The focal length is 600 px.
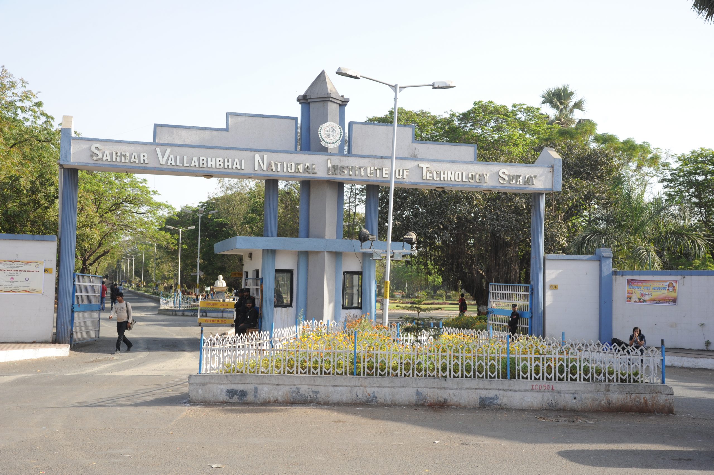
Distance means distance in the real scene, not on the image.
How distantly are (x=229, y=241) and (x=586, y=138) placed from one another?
25939mm

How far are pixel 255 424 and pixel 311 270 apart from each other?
973 centimetres

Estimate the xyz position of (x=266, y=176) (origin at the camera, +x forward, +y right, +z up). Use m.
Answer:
(17.81, -2.69, 1.81)

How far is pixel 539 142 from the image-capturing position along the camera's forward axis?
113 ft

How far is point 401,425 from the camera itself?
29.2 feet

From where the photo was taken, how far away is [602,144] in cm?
3725

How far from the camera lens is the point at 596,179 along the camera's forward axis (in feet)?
101

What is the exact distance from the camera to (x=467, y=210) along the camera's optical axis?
2942cm

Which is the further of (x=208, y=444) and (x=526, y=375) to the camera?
(x=526, y=375)

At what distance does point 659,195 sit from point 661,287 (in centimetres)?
609

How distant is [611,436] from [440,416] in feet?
8.29

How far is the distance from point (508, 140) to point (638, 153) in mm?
10231

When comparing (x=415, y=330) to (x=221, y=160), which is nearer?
(x=415, y=330)

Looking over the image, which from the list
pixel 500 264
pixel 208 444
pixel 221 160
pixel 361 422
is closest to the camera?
pixel 208 444

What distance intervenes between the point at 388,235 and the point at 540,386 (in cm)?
725

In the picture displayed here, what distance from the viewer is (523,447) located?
7.77 metres

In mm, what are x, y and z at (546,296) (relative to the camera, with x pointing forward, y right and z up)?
(18453, 5819, -1824)

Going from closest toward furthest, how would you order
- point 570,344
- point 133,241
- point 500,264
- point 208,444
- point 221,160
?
1. point 208,444
2. point 570,344
3. point 221,160
4. point 500,264
5. point 133,241

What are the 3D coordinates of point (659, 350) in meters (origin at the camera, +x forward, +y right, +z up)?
(10.75, 5.42, -2.03)

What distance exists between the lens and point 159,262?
248 feet

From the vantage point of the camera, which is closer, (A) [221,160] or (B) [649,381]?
(B) [649,381]

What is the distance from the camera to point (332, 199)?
18703 mm

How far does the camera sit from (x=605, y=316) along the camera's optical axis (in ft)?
60.6
